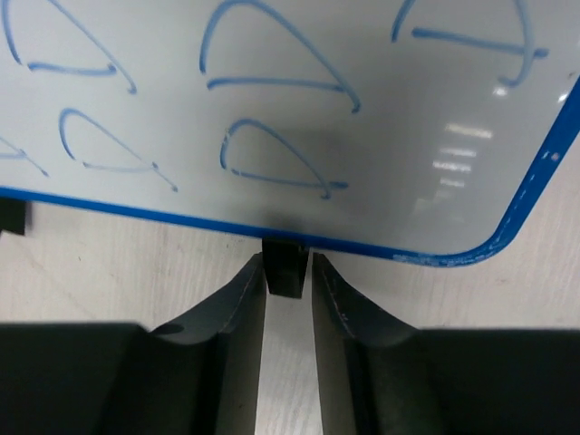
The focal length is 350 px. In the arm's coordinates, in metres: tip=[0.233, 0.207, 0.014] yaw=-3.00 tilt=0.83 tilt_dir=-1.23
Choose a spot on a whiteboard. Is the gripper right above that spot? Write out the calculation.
Whiteboard: pixel (401, 130)
Where the gripper would land: (287, 263)
Offset right in the picture ≈ 0.045 m
Offset up in the picture ≈ 0.054 m
Picture right, in the arm's axes = (cos(yaw), sin(yaw)) = (cos(-3.00), sin(-3.00)) = (-0.990, -0.141)
Picture up, in the arm's axes = (-sin(yaw), cos(yaw)) = (0.141, -0.990)
Move = offset right × picture right + offset up × picture up = 0.045 × (-0.990, -0.141) + 0.054 × (0.141, -0.990) = (-0.037, -0.060) m
Target = tip + move = (0.233, 0.207) + (-0.037, -0.060) = (0.196, 0.147) m
Length of the move = √((-0.037)² + (-0.060)²) = 0.070 m
Lined up (within 0.02 m)? 0.070 ≥ 0.02, so no
